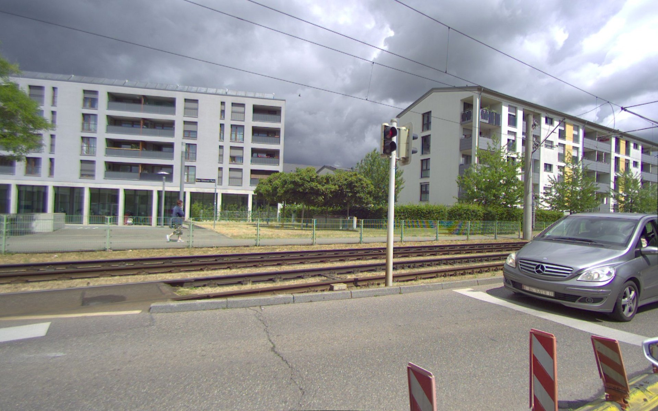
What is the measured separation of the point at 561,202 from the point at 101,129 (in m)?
54.7

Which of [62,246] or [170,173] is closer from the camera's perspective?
[62,246]

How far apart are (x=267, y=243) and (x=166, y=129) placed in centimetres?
3655

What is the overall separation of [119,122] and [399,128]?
48679 millimetres

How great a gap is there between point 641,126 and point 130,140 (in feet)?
165

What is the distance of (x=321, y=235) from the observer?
1807cm

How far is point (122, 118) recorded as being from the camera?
4431cm

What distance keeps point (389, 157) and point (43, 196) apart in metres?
52.5

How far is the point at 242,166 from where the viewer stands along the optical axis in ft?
147

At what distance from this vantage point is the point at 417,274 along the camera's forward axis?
840cm

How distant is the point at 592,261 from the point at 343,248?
883cm

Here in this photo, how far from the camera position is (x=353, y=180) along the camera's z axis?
77.4 ft

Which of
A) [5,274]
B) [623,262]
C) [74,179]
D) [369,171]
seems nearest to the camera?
[623,262]

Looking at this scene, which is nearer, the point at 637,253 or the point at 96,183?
the point at 637,253

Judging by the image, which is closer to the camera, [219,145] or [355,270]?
[355,270]

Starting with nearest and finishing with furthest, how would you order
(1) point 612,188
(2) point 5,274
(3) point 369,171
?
(2) point 5,274 < (3) point 369,171 < (1) point 612,188

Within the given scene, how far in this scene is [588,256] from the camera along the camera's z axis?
532 cm

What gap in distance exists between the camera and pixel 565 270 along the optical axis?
17.0ft

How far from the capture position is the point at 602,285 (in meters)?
4.85

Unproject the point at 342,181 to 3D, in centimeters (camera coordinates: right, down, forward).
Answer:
(80, -182, 2356)

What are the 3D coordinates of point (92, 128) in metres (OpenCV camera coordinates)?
(-29.83, -9.56, 42.16)

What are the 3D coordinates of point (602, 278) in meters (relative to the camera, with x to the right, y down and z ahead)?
(4.01, 1.00, 4.99)

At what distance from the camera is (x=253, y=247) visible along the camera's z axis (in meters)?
13.2
